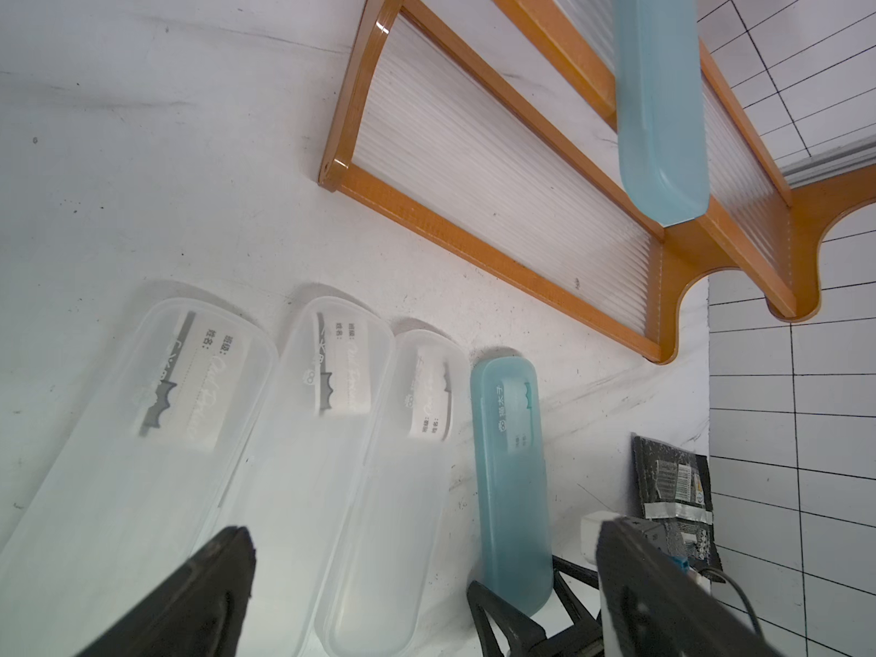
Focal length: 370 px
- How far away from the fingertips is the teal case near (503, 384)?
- 26.9 centimetres
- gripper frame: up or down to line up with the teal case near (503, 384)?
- down
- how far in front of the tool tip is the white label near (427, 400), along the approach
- 18.4 centimetres
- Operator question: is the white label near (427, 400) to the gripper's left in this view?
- no
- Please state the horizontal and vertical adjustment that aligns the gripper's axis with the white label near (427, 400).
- right by 1.5 centimetres, down by 9.8 centimetres
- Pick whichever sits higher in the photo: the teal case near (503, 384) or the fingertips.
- the teal case near (503, 384)
